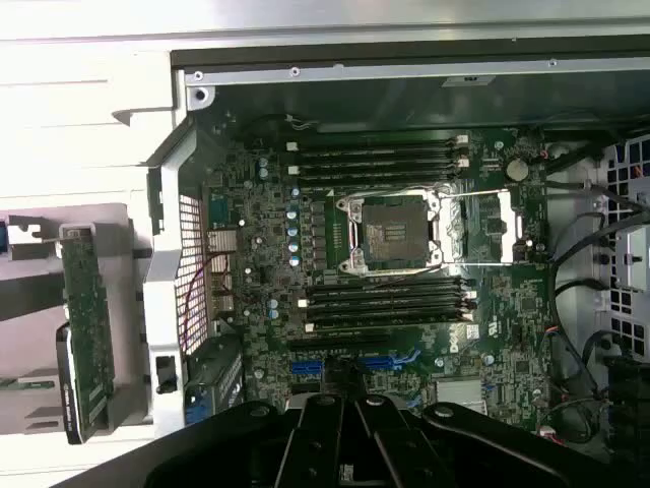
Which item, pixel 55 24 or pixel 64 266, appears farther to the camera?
pixel 55 24

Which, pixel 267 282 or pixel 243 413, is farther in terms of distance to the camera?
pixel 267 282

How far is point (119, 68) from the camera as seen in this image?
204 mm

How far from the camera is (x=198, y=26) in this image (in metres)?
0.368

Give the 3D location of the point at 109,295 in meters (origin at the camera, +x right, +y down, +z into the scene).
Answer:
(-0.201, 0.043, 0.370)

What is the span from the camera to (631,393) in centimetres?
30.5

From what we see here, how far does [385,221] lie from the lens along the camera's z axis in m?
0.358

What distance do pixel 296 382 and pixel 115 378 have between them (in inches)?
6.72

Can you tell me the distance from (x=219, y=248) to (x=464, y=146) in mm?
226

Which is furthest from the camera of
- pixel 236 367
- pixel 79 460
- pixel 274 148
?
pixel 79 460

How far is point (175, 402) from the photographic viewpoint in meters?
0.210

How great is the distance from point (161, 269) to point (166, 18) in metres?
0.279

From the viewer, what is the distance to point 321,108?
0.907 feet

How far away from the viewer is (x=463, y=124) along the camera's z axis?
35.3cm

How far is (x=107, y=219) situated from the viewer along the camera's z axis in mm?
366

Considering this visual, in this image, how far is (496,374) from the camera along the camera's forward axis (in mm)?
368

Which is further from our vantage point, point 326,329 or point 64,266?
point 326,329

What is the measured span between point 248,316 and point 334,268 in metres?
0.089

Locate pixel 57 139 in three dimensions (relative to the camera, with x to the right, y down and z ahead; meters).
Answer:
(-0.249, -0.102, 0.369)

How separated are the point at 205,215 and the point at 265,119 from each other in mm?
94

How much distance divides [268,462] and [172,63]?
192 mm

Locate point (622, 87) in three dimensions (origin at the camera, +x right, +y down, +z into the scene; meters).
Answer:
(0.191, -0.103, 0.253)

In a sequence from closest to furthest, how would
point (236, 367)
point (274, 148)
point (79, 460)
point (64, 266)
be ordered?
point (64, 266) < point (236, 367) < point (274, 148) < point (79, 460)
